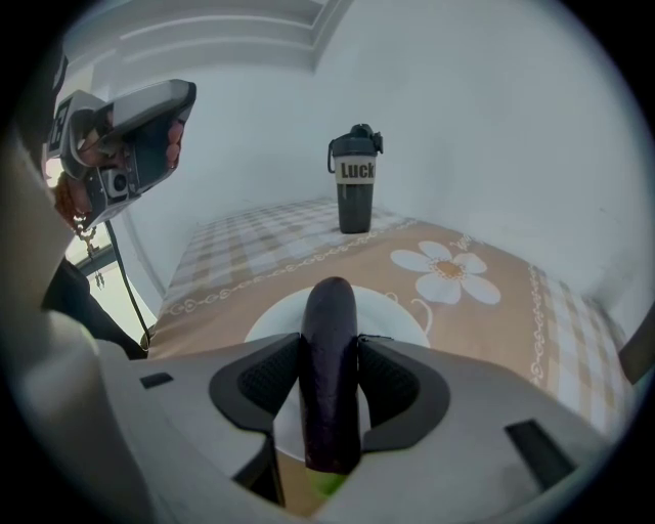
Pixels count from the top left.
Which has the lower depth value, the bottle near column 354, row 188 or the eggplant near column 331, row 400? The eggplant
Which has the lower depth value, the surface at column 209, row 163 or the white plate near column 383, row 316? The white plate near column 383, row 316
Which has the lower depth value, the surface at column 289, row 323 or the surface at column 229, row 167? The surface at column 289, row 323
